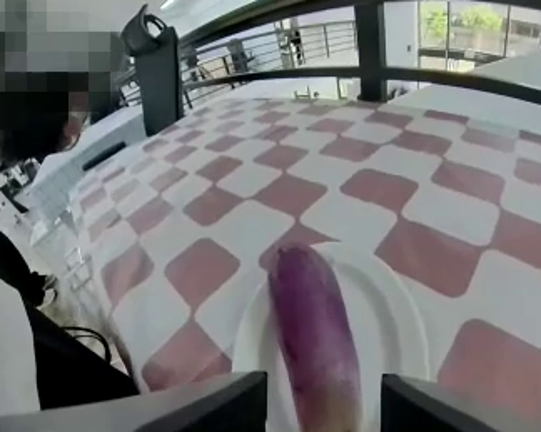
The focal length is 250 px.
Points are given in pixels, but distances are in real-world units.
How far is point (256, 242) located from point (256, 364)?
135mm

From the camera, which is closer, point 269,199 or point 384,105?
point 269,199

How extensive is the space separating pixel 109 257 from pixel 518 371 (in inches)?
18.22

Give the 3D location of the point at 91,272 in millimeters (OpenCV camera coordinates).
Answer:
(-258, 71, 331)

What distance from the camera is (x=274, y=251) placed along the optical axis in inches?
9.84

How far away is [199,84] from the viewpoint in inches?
51.16

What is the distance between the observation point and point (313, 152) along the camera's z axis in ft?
1.299

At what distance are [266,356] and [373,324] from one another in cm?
7.7

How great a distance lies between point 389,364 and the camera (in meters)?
0.124

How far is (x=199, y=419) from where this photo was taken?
0.061 metres

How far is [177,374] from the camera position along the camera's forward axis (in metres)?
0.176

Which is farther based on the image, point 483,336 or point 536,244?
point 536,244

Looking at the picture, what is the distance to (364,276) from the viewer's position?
0.182m

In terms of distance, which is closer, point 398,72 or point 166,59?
point 398,72

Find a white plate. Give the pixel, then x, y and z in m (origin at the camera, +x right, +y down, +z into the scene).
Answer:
[408,312], at (0.094, 0.066, 0.148)

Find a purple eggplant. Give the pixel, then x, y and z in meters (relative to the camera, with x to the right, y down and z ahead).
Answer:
(313, 356), at (0.018, 0.065, 0.104)

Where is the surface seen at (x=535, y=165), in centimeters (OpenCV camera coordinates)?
(34.6, -8.6, 22.8)

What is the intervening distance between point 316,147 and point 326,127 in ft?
0.282

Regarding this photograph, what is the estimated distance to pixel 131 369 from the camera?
0.192m
